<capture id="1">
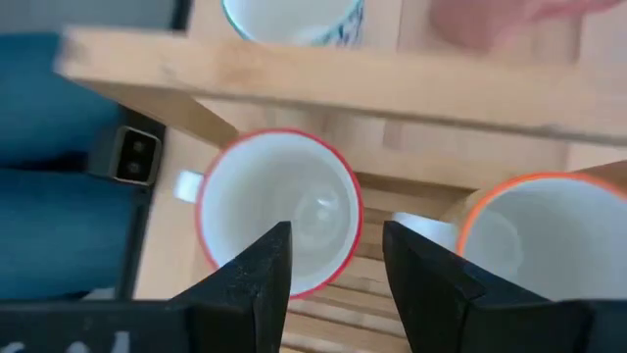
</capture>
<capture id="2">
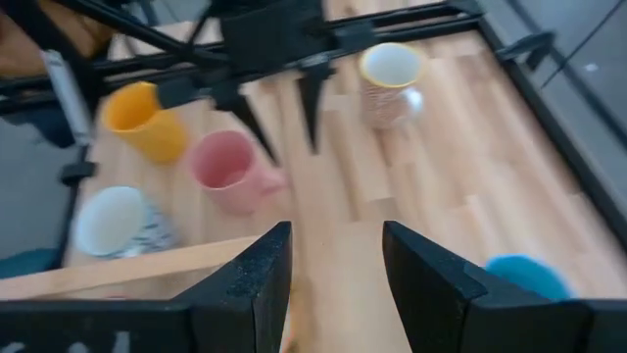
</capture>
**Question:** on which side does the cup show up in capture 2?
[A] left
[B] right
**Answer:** [A] left

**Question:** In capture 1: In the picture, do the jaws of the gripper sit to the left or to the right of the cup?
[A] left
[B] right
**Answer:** [A] left

